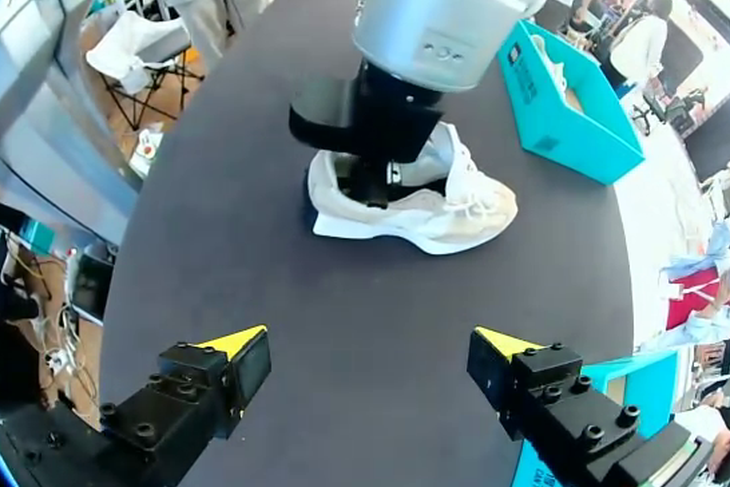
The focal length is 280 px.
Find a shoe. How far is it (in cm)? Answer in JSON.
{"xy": [459, 216], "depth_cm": 32.4}
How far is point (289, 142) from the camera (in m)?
0.403
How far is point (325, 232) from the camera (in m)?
0.352
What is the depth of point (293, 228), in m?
0.357
